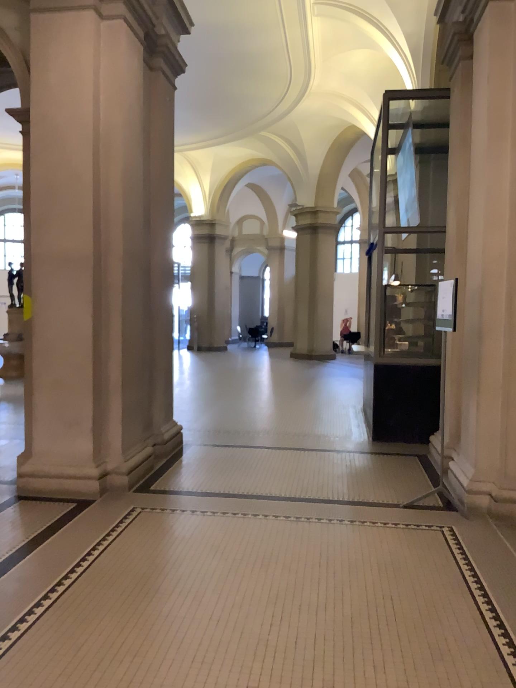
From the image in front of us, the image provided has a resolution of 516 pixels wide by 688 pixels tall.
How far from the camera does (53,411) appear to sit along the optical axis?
4.81 meters

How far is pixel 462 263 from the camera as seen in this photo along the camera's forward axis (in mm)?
4750

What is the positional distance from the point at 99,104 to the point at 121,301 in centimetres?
163

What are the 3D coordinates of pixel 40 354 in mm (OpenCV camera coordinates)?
(-1786, 151, 4758)

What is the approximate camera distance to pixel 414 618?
2.92m

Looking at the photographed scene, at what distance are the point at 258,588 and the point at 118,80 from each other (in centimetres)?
405

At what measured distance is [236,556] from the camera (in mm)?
3625

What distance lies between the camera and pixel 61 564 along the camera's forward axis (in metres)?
3.46

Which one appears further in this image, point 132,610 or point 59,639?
point 132,610

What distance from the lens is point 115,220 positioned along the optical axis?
192 inches

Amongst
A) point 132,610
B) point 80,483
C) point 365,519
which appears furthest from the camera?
point 80,483

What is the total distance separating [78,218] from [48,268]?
49 centimetres

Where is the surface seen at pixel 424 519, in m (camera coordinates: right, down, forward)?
(1.25, 1.36, 4.32)

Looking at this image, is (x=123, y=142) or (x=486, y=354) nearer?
(x=486, y=354)

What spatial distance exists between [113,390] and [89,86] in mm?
2517

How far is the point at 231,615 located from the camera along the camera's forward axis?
9.60 feet

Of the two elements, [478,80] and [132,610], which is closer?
[132,610]

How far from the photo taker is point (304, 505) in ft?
14.9

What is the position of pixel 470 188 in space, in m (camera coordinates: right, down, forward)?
(1.69, -1.18, 4.59)

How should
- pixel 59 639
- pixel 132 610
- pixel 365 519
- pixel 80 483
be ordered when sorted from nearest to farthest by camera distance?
pixel 59 639 → pixel 132 610 → pixel 365 519 → pixel 80 483

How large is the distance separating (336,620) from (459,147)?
3.78m

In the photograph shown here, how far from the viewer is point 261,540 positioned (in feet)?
12.7

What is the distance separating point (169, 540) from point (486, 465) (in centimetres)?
247
